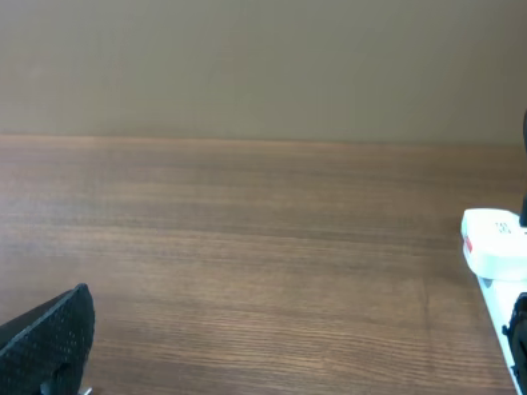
[request] remaining gripper advance to the white plug at 512,252 in mm? Reply in plain English.
[reply] For the fingertips to be even with the white plug at 512,252, the arm must advance 196 millimetres.
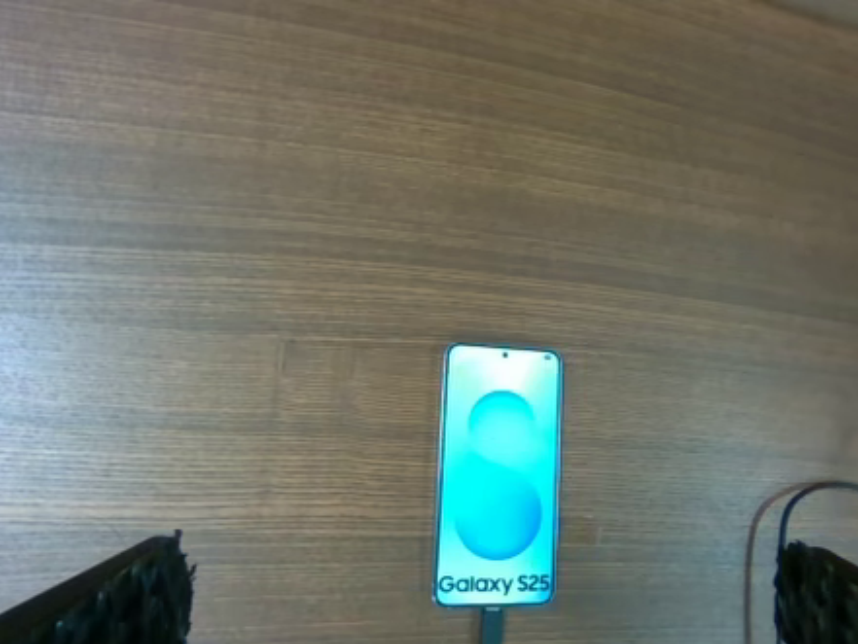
[request] remaining gripper advance to the phone at 500,456 in mm? Reply in plain English.
[reply] For the fingertips to be even with the phone at 500,456, the arm must advance 228 millimetres.
